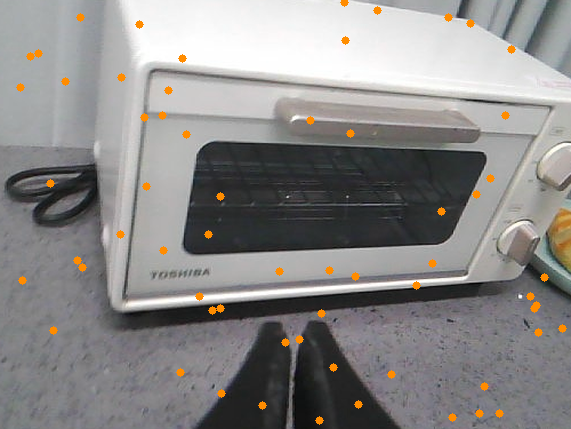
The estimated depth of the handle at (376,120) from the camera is 33.7cm.
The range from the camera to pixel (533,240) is 45.9cm.
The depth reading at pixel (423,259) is 45.3cm.
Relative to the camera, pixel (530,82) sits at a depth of 40.8cm.
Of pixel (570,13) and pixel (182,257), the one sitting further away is pixel (570,13).
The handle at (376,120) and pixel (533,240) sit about 20.7cm from each other.
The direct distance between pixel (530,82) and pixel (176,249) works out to 27.9cm.
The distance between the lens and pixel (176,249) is 36.9cm.
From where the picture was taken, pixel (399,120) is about 34.5cm away.
